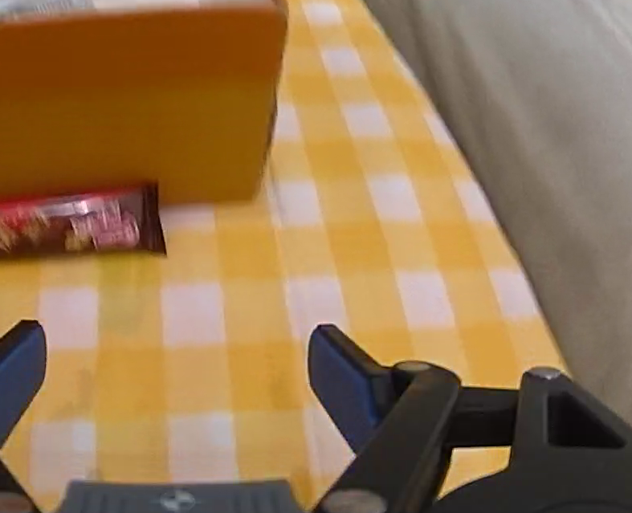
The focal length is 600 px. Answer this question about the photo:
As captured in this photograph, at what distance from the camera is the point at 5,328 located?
0.784 ft

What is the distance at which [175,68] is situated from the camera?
22.7 cm

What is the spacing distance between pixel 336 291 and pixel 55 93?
6.10 inches

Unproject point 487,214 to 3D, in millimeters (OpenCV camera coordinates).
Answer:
(100, -22, 340)

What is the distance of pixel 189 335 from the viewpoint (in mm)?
258

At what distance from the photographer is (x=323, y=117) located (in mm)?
359

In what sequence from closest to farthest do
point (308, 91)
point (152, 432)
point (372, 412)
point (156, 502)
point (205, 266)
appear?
point (156, 502) < point (372, 412) < point (152, 432) < point (205, 266) < point (308, 91)

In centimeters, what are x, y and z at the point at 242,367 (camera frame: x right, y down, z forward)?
(-3.0, 4.8, 25.4)

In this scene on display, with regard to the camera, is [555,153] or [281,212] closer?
[281,212]

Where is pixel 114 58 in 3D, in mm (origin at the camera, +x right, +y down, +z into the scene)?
(-76, -76, 213)

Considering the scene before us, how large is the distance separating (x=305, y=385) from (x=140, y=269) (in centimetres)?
9.3

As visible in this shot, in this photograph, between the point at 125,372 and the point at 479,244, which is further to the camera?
the point at 479,244

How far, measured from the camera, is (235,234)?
0.295 m

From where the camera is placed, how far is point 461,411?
0.094m

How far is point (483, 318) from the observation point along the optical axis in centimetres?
29.6

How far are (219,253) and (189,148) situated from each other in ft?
0.174

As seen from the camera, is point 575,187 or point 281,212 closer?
point 281,212

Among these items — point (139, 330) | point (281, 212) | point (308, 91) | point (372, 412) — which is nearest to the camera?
point (372, 412)

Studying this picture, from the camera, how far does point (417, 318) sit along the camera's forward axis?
287 mm

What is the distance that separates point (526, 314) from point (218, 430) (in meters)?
0.169

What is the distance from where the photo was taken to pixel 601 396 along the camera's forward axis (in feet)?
1.331

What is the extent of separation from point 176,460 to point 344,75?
27.1cm

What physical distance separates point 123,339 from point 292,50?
239mm
